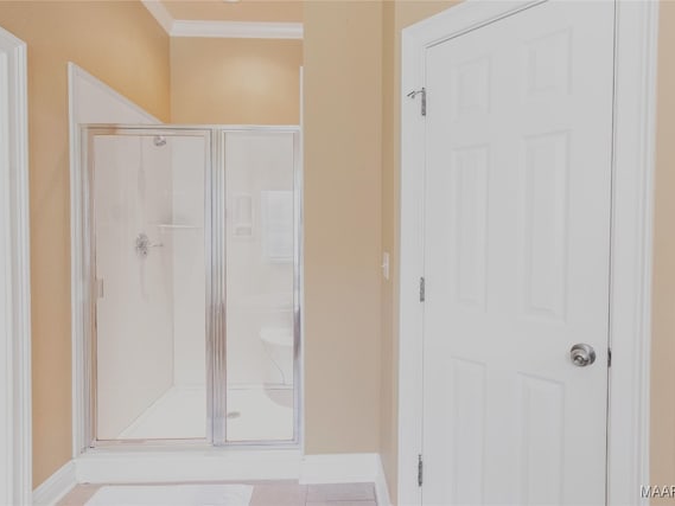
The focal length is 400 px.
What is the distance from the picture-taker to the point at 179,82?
333 centimetres

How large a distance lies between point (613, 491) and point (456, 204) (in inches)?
38.3

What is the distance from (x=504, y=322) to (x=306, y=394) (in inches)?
43.3

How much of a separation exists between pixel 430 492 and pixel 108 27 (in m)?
2.97

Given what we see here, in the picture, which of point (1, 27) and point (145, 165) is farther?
point (145, 165)

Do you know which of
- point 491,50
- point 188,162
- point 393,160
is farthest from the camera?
point 188,162

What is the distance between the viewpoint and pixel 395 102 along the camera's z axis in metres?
1.63

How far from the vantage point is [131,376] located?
8.16ft

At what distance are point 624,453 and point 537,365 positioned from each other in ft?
0.98

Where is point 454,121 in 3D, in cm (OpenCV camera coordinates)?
(43, -48, 144)

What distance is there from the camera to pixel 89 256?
2103mm

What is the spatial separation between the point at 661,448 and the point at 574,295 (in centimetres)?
43

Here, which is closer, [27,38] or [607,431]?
[607,431]

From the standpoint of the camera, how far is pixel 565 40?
118 cm

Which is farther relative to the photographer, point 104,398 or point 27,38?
point 104,398

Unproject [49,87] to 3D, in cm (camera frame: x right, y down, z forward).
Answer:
(-133, -77, 182)

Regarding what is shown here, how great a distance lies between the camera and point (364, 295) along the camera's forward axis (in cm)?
201

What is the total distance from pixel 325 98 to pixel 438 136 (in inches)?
27.9

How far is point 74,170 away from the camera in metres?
2.01

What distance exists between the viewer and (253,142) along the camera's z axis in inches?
88.4

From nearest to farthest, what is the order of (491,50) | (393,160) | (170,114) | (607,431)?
(607,431)
(491,50)
(393,160)
(170,114)

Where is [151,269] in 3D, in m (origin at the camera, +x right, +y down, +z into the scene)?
(-1.27, 0.11, 2.71)

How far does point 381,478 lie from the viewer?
192 cm
